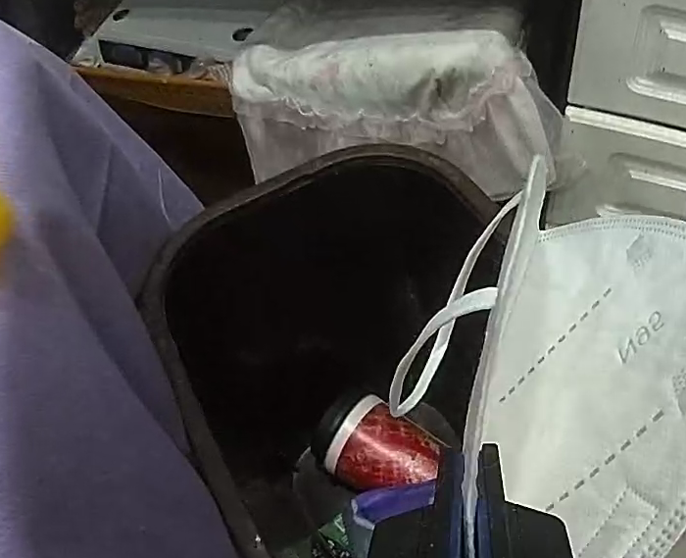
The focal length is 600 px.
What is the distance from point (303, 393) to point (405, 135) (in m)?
0.295

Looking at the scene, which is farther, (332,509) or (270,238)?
(332,509)

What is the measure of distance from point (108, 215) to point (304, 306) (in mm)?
193

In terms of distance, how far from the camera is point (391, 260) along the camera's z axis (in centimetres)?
44.0

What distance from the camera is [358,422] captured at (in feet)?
1.676

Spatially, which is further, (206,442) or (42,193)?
(206,442)

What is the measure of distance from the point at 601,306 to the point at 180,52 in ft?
2.524

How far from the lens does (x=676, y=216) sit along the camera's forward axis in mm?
609

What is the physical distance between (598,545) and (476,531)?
0.122ft

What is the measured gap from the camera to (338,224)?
0.419 m

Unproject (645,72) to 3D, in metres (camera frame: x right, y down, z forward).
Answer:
(0.285, -0.208, 0.508)

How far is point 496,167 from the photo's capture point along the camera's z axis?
0.625m

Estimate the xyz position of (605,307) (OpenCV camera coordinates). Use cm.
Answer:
(6.4, 0.7, 13.7)

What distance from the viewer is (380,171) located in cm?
39.2

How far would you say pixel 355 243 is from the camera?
0.432 meters

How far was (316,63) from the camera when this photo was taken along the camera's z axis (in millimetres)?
634

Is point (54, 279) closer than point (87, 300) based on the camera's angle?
Yes

